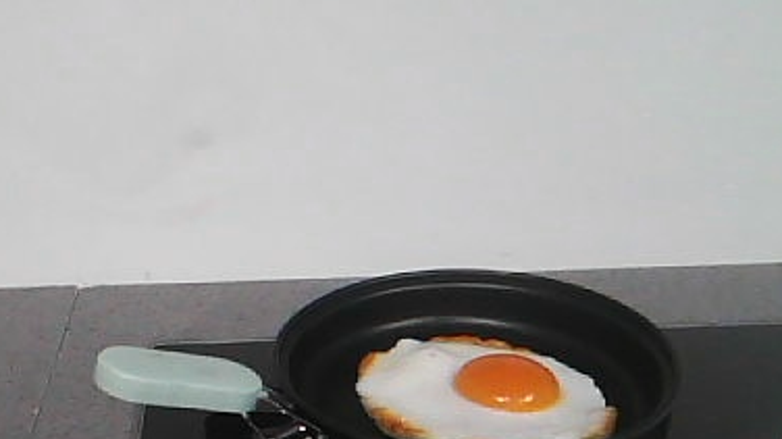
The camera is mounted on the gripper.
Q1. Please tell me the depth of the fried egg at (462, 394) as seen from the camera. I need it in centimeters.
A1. about 42.8 cm

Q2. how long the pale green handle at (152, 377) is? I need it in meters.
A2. about 0.063 m

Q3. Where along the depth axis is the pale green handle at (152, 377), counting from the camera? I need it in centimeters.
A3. about 36.8 cm

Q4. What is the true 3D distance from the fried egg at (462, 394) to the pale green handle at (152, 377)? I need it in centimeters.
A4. about 13.9 cm

